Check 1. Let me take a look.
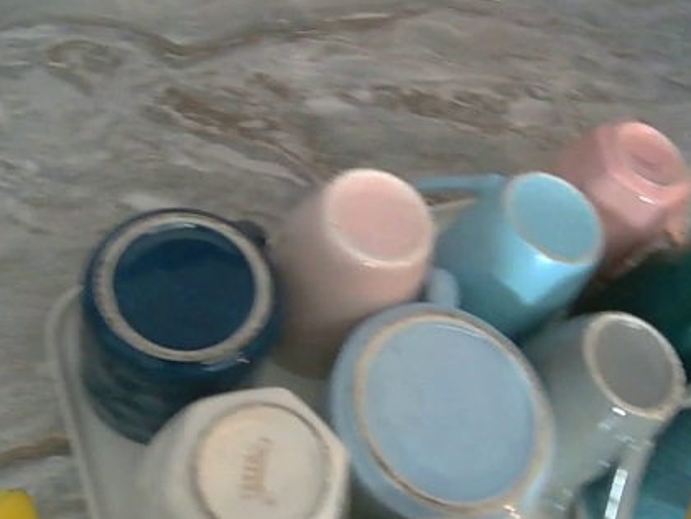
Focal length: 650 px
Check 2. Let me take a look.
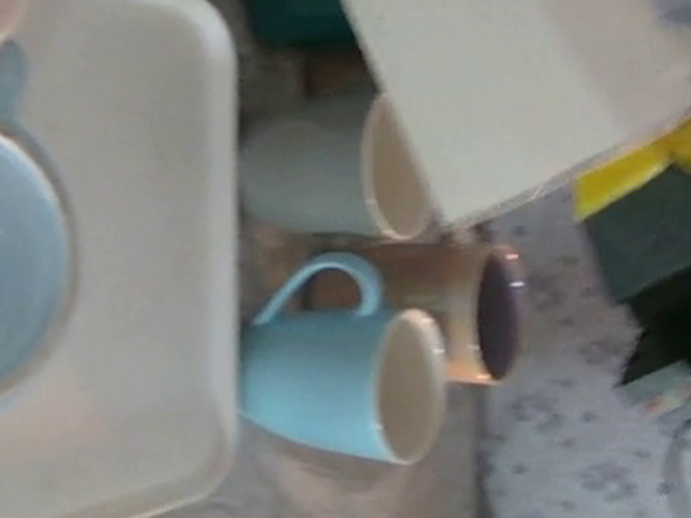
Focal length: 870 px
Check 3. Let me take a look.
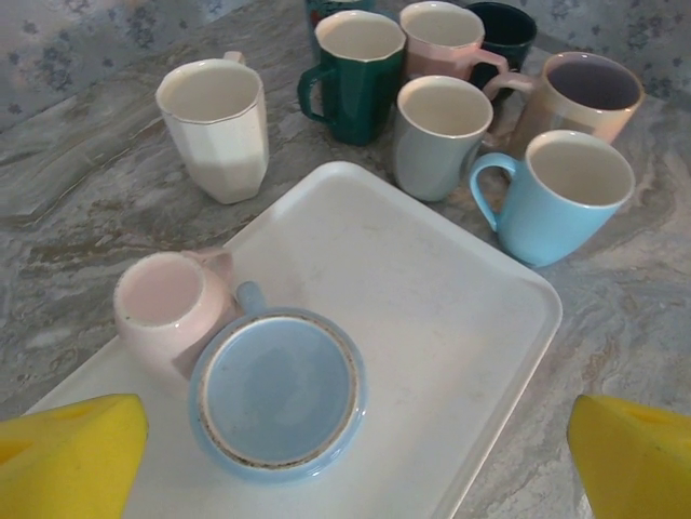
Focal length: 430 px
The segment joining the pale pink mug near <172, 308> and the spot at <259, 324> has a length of 5.1 centimeters.
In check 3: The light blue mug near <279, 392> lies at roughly 24.0 centimeters from the camera.
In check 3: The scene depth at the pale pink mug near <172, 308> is 24.4 centimeters.
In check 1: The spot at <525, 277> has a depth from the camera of 31.8 centimeters.
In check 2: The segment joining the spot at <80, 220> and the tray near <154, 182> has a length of 5.4 centimeters.
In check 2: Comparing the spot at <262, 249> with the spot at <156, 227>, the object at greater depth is the spot at <262, 249>.
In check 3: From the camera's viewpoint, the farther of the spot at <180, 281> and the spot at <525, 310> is the spot at <525, 310>.
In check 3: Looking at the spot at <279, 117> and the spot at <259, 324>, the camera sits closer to the spot at <259, 324>.
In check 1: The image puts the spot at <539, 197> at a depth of 33.0 centimeters.
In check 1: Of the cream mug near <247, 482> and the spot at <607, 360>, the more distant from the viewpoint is the spot at <607, 360>.
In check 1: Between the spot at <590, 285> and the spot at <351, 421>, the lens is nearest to the spot at <351, 421>.
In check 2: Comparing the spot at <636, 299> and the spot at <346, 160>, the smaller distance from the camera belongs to the spot at <636, 299>.
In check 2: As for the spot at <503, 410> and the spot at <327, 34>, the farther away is the spot at <503, 410>.
